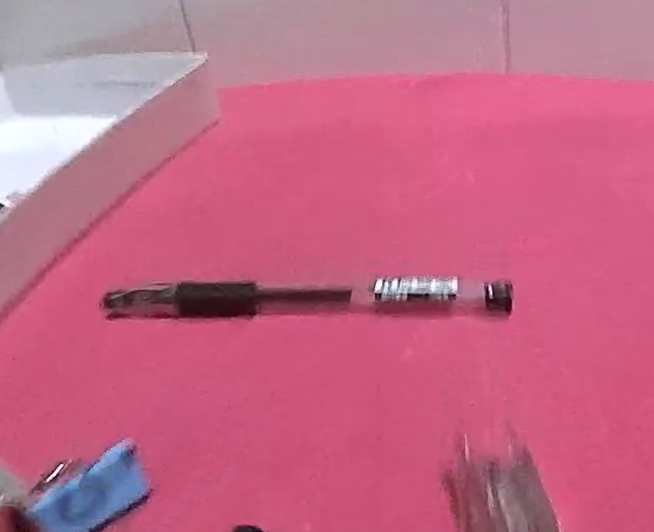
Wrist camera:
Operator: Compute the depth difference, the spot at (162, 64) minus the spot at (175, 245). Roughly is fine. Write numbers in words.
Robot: Nine centimetres
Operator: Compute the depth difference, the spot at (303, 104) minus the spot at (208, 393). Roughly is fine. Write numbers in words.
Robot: Sixteen centimetres
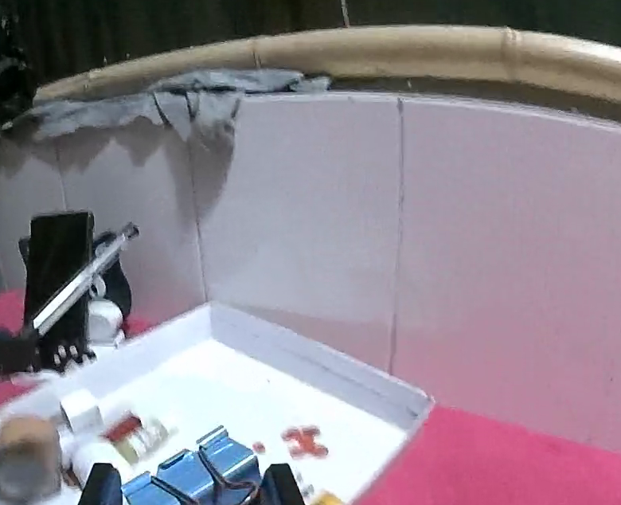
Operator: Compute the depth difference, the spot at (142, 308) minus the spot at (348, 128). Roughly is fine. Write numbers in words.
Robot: Sixteen centimetres
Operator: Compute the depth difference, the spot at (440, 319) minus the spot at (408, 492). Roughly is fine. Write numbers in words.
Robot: Eight centimetres
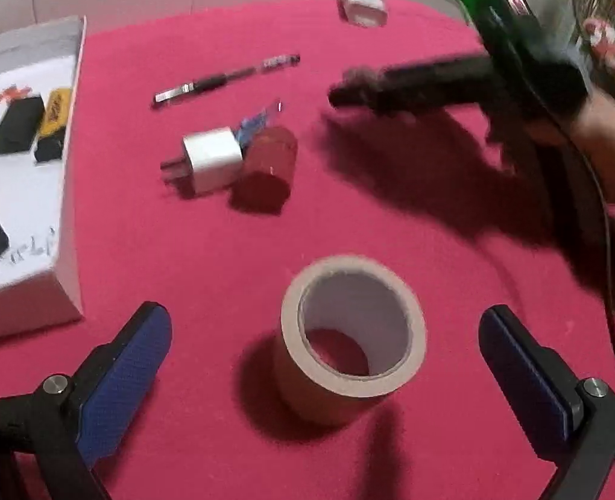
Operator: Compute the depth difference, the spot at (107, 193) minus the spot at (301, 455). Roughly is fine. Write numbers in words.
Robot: Six centimetres
